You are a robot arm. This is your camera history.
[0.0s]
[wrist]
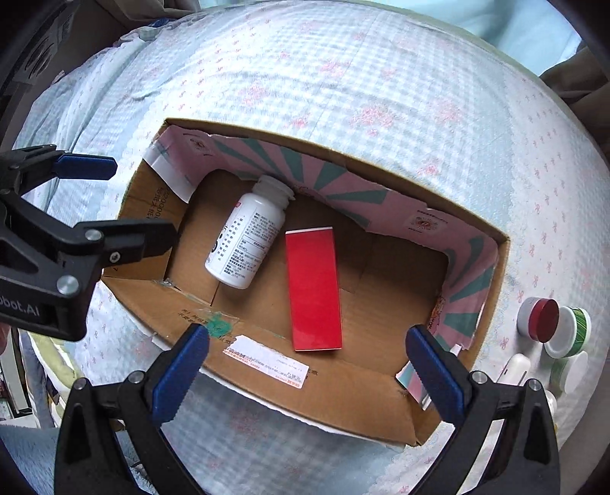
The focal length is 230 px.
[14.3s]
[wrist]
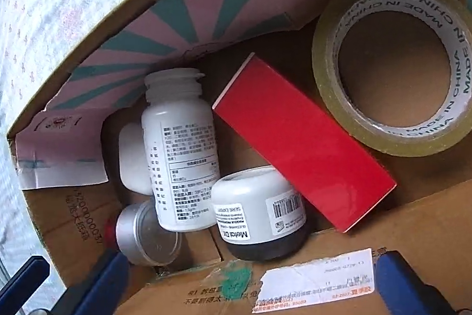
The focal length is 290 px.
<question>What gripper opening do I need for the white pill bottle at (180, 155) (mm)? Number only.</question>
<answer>46</answer>
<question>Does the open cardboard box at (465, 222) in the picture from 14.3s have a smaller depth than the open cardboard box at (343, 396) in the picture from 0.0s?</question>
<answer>Yes</answer>
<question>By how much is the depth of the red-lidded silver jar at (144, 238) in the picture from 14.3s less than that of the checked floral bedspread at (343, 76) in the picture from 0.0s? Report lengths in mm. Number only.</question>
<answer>42</answer>
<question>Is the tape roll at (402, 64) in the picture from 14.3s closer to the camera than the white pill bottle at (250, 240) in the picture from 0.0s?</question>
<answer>Yes</answer>
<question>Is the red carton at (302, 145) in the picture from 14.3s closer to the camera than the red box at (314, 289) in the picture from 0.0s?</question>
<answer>Yes</answer>
